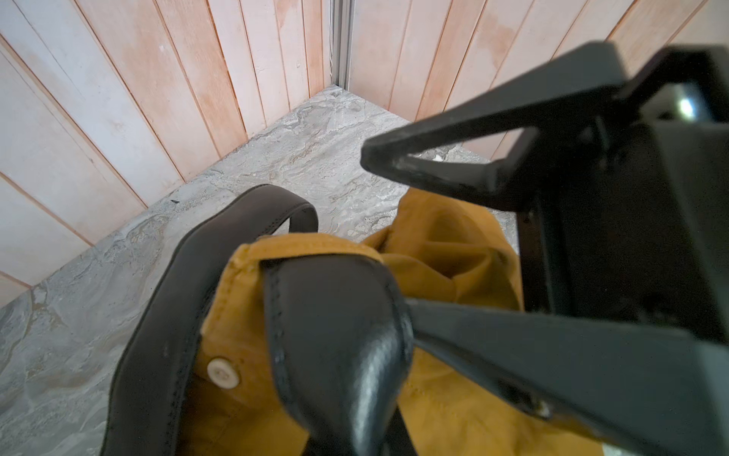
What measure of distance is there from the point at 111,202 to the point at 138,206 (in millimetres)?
31

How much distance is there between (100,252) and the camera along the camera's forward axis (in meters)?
0.329

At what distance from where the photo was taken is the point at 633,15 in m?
0.344

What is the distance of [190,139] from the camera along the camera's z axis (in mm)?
378

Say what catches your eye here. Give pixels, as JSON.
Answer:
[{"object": "belt", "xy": [335, 335]}]

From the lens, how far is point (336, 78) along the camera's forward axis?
1.917 ft

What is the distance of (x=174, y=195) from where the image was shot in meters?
0.387

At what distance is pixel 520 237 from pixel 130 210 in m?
0.455

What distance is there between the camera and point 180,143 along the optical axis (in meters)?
0.368

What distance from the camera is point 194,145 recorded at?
38.7 centimetres

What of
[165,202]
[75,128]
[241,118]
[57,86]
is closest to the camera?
[57,86]

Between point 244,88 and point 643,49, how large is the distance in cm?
58.8

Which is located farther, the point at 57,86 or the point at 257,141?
the point at 257,141

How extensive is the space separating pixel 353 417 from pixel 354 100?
23.93 inches

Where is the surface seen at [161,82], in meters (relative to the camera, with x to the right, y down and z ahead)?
(-0.242, -0.174, 0.314)

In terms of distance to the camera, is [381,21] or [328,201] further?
[381,21]

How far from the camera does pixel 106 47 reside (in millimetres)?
261

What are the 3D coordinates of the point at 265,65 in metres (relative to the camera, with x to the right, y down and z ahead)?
(-0.154, -0.262, 0.428)
